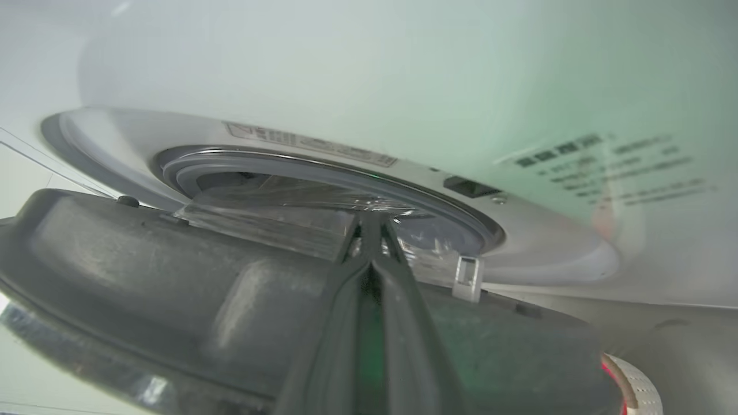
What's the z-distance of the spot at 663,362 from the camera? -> I'd say 382 mm.
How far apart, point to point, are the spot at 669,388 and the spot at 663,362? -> About 34 mm.
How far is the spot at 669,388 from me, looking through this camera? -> The camera is 366 mm from the spot at 669,388.
